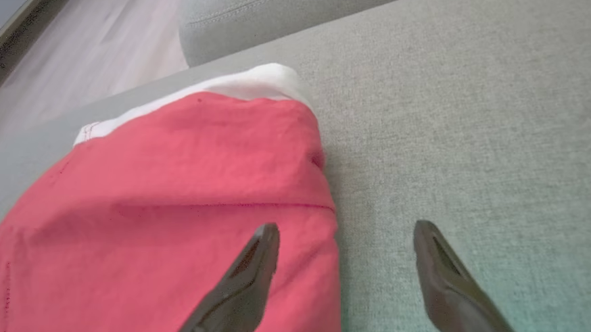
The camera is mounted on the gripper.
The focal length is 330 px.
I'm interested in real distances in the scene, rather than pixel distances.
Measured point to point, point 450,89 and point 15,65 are 266 cm apart.
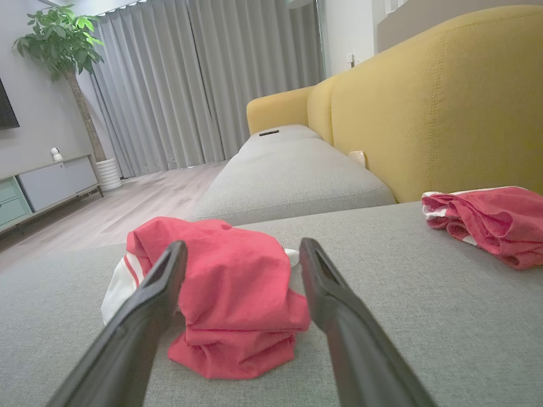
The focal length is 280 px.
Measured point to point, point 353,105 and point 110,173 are 316 cm apart.
